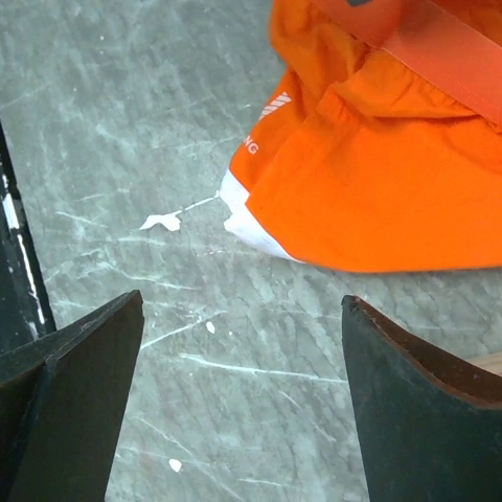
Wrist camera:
Query: Fingertips to the underwear, what's the distance?
Result: 14.6 centimetres
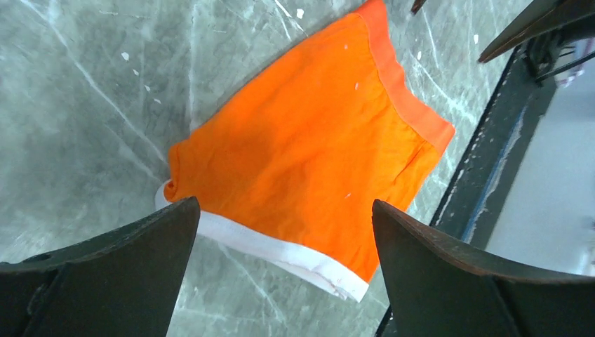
Query: Fingertips to the underwear, what's the distance?
Result: 9.7 centimetres
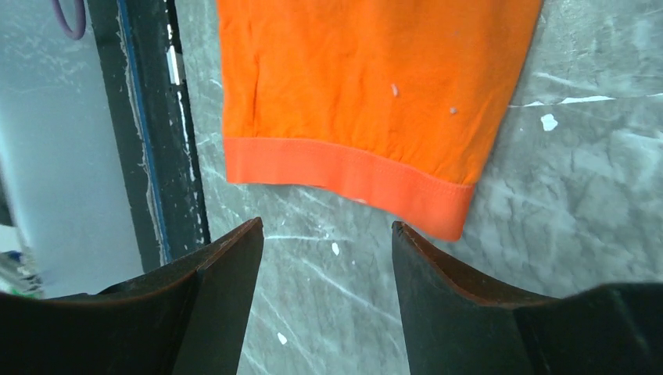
Query: Fingertips to the underwear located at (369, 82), what's the distance?
Result: 7.9 centimetres
